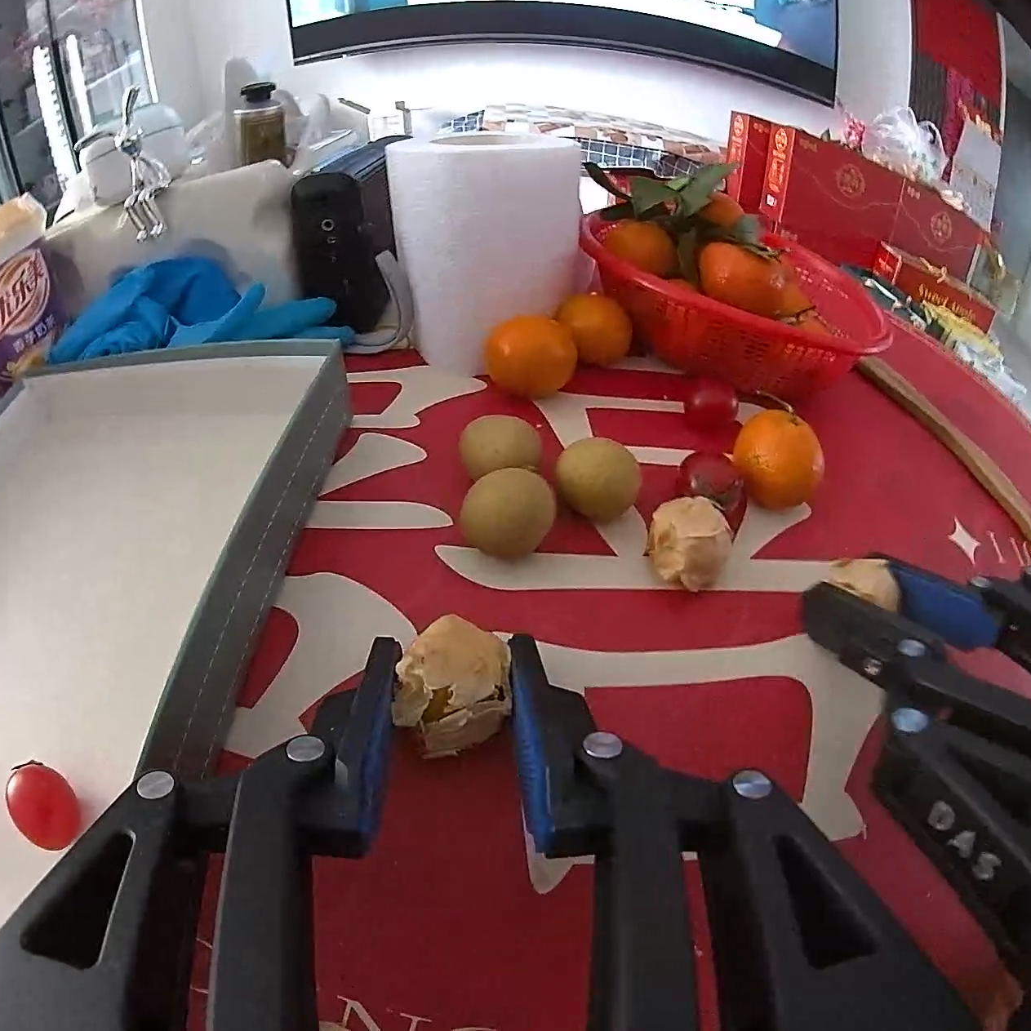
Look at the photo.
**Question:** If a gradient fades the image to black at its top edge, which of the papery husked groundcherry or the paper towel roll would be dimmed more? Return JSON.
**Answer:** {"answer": "the paper towel roll"}

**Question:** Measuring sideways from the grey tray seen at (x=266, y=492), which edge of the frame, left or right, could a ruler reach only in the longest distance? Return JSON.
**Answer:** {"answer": "right"}

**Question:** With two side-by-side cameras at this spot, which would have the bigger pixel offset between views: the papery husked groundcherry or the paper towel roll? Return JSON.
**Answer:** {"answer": "the papery husked groundcherry"}

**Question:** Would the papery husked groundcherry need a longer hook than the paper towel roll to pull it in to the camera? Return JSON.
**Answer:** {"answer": "no"}

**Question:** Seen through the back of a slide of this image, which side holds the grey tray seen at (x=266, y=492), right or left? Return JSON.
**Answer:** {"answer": "right"}

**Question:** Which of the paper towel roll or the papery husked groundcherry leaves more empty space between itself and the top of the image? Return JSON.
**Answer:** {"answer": "the papery husked groundcherry"}

